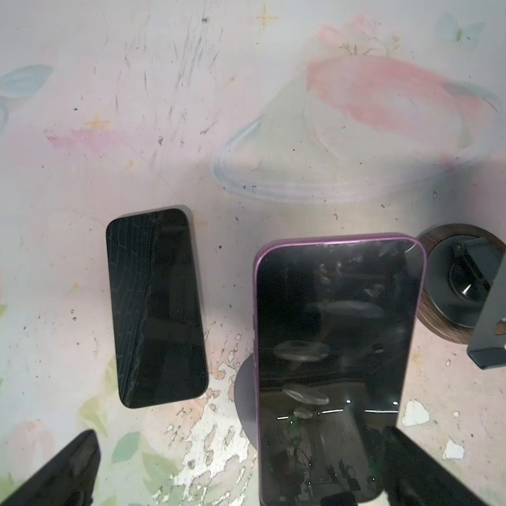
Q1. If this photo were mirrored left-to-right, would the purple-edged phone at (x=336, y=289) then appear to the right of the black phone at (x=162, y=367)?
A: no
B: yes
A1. A

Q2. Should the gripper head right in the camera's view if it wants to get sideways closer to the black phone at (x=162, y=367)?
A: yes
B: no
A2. B

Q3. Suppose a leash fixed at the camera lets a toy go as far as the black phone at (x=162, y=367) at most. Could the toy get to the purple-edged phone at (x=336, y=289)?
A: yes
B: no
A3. A

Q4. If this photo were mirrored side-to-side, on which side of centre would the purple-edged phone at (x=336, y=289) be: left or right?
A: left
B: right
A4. A

